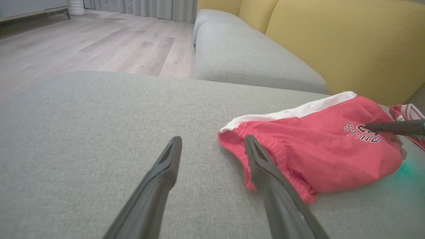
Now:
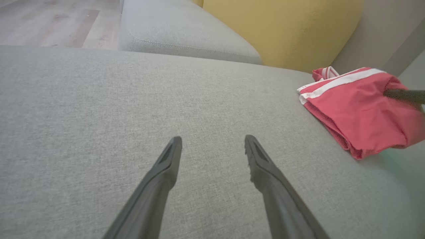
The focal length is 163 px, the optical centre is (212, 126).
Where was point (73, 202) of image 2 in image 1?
[200, 196]
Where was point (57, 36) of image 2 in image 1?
[144, 59]
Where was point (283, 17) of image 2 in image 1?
[355, 46]
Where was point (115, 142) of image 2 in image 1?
[220, 158]
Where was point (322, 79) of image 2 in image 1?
[401, 116]
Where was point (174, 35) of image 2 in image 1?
[244, 65]
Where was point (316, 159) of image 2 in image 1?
[391, 200]
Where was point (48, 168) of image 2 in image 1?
[183, 170]
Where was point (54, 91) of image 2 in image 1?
[175, 114]
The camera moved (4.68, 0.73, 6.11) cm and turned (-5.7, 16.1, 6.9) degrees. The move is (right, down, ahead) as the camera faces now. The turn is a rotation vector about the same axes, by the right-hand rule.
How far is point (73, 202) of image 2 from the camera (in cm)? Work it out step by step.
Match in image 1: (200, 196)
Lens distortion: too large to triangulate
Depth by eye: about 11.3 cm
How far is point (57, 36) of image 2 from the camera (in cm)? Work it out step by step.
Match in image 1: (144, 59)
Lens distortion: too large to triangulate
Depth by eye: about 107.6 cm
